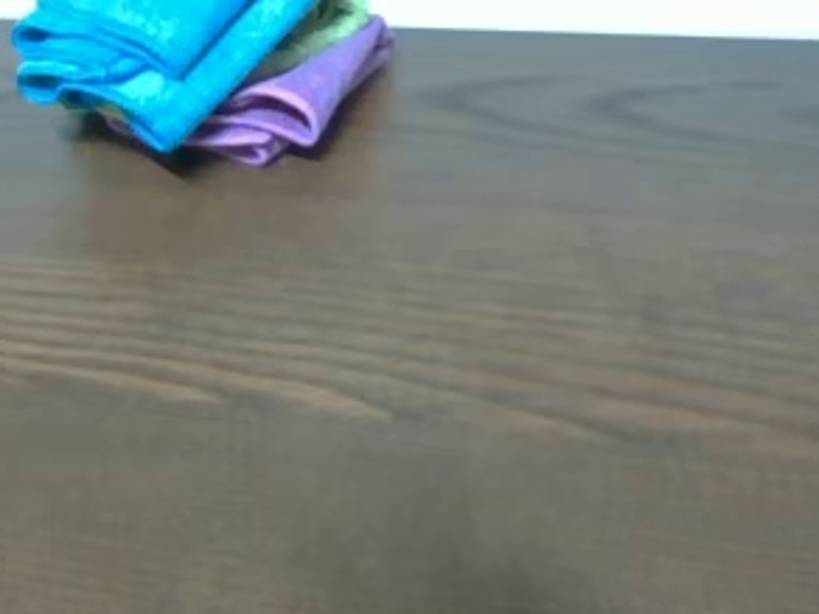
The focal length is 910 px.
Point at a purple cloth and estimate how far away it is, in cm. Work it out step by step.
Pixel: (270, 119)
Edge pixels: (280, 74), (316, 140)
Span in pixels = sqrt((316 - 280)^2 + (140 - 74)^2) = 75 px
Actual span ≈ 3.6 cm
Depth = focal length * actual span / span in pixels = 910 * 3.6 / 75 = 43.7 cm
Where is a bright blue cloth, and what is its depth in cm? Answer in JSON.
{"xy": [158, 21], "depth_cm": 39.6}
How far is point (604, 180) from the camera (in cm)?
43.6
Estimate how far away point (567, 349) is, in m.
0.349
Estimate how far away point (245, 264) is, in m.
0.399
